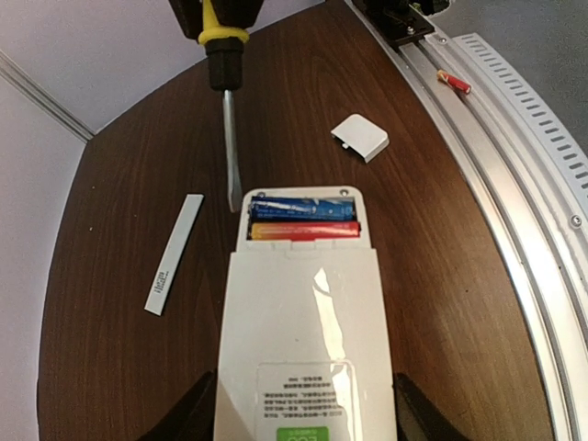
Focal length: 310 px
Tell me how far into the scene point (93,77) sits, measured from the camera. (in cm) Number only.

57.0

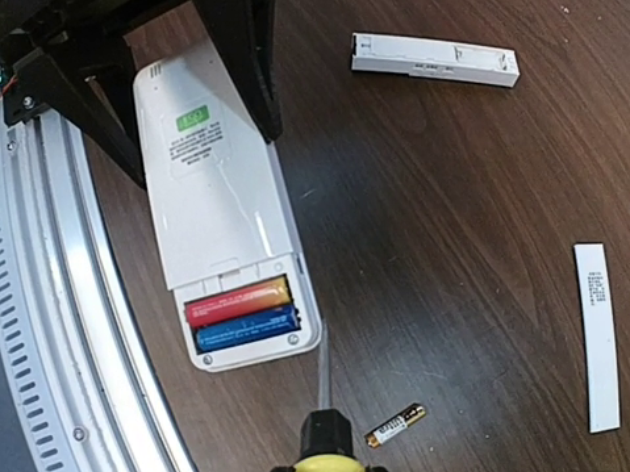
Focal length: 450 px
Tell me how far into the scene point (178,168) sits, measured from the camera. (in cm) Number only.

17.2

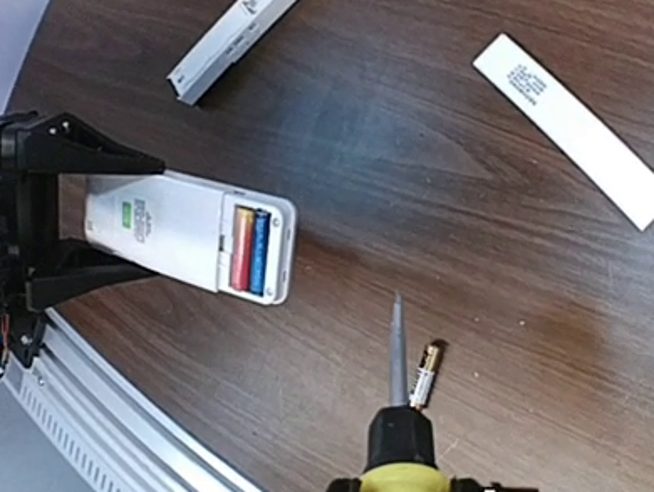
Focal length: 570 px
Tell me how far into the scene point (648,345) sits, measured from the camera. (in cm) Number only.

28.1

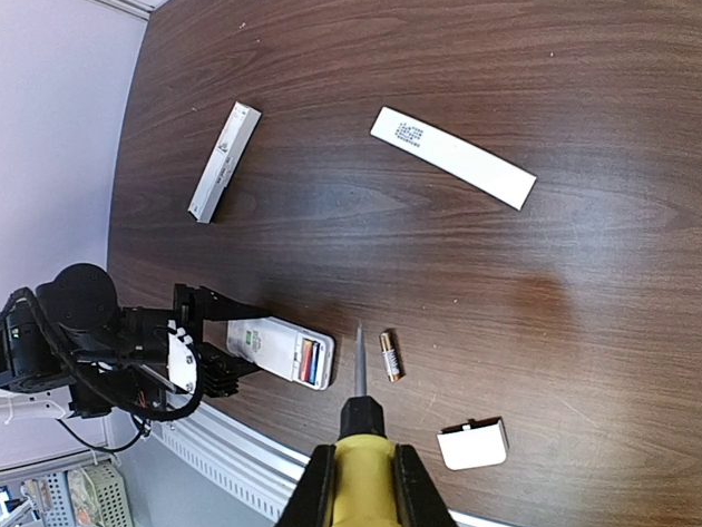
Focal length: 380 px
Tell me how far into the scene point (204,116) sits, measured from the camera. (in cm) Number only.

47.5

